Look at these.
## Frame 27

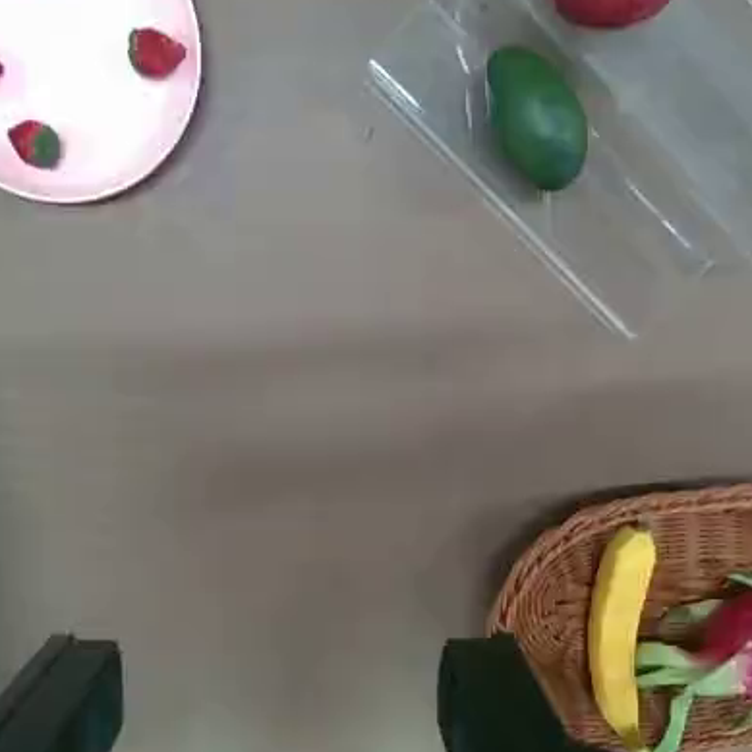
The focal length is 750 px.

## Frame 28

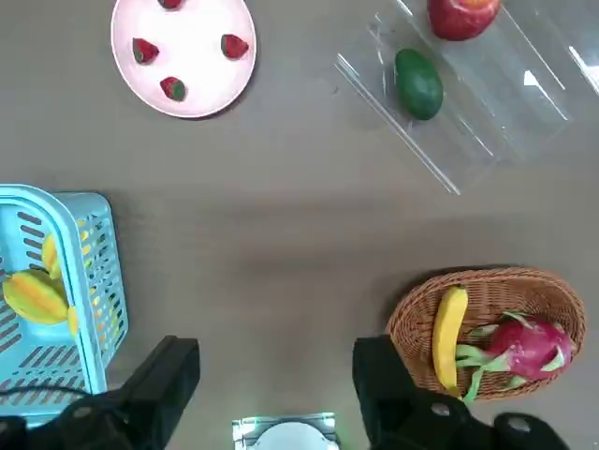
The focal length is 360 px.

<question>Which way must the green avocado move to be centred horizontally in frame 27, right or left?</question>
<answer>left</answer>
